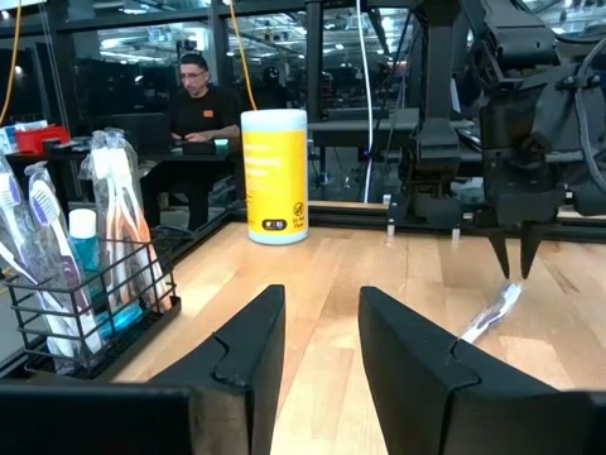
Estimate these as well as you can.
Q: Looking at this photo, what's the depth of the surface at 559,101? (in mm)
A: 382 mm
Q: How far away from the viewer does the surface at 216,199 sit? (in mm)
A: 2426 mm
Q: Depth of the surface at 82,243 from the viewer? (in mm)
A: 366 mm
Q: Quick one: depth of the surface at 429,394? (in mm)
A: 66 mm
